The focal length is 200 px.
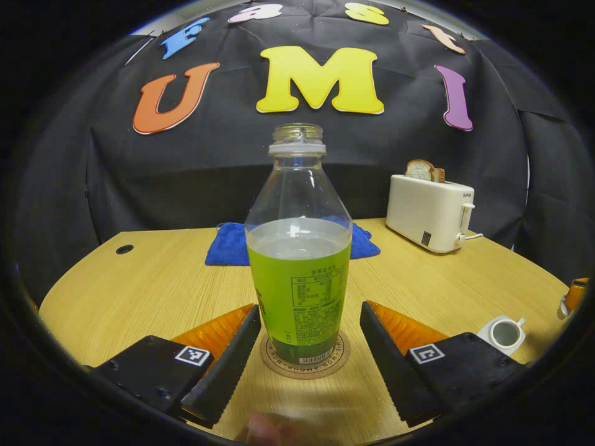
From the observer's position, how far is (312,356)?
117 mm

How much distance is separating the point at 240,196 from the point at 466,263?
0.547 metres

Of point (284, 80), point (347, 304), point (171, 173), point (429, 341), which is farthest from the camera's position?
point (171, 173)

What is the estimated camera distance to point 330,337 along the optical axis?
0.116 metres

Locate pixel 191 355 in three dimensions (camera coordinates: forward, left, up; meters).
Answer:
(0.062, 0.052, -0.071)

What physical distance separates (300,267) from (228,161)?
0.436 metres

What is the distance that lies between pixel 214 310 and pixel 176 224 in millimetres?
401

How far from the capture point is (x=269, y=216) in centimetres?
9.4

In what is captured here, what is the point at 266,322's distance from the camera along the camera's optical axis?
0.118 meters

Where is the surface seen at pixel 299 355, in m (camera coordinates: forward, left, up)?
(0.115, 0.001, -0.112)

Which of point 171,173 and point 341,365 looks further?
point 171,173

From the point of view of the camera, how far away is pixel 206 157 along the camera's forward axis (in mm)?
432

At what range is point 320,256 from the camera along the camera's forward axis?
8.9 centimetres

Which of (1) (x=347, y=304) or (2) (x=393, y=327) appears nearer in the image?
(2) (x=393, y=327)

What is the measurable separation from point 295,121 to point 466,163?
0.588m

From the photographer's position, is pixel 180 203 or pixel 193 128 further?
pixel 180 203

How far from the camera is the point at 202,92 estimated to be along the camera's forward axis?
378mm

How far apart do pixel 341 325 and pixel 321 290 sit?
0.443 feet

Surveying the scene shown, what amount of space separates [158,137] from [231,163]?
264 mm

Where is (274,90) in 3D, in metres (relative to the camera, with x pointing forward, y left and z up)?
(0.385, 0.063, 0.378)

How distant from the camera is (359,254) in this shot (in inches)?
13.41

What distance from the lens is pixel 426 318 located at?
175mm

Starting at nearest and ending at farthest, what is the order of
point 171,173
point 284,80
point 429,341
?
point 429,341 → point 284,80 → point 171,173
